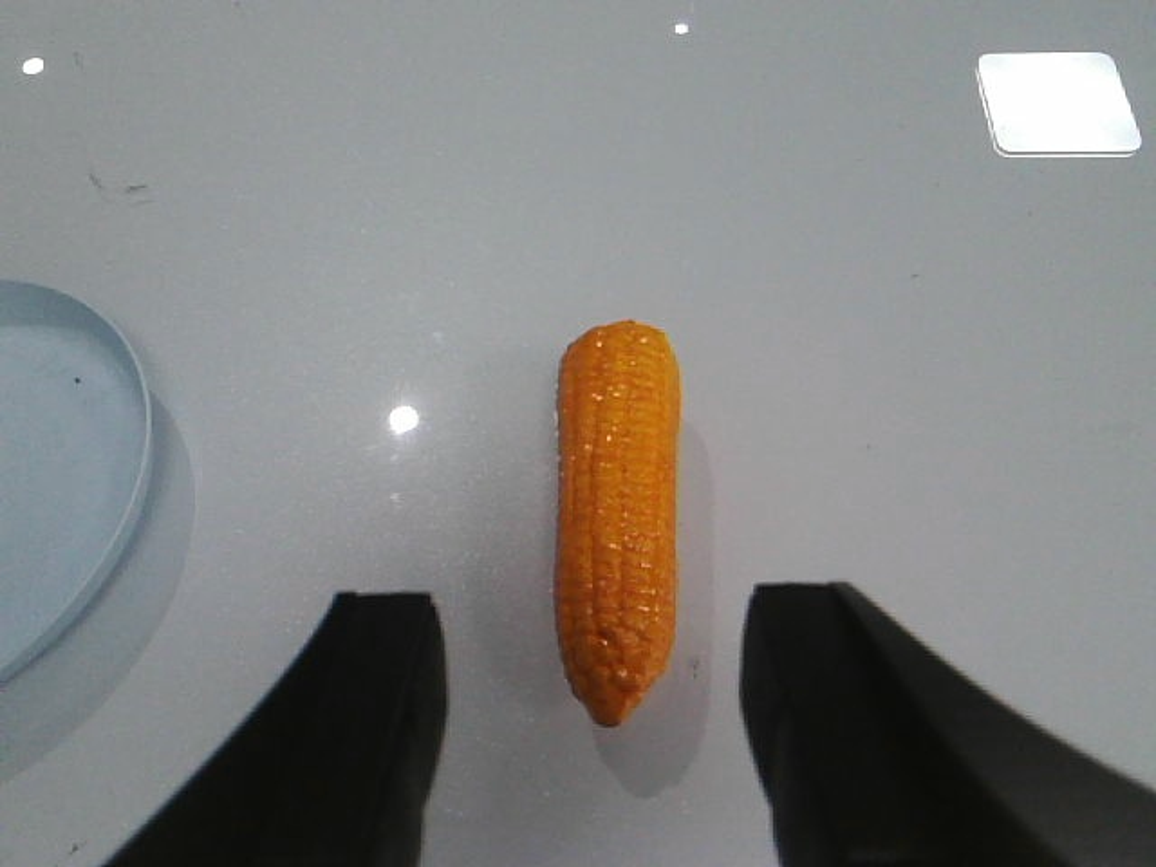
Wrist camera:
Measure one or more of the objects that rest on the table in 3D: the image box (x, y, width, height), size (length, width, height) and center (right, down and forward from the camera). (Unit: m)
orange toy corn cob: [555, 322, 126, 404]; [0.129, 0.039, 0.045]; [0.012, 0.029, 0.299] m

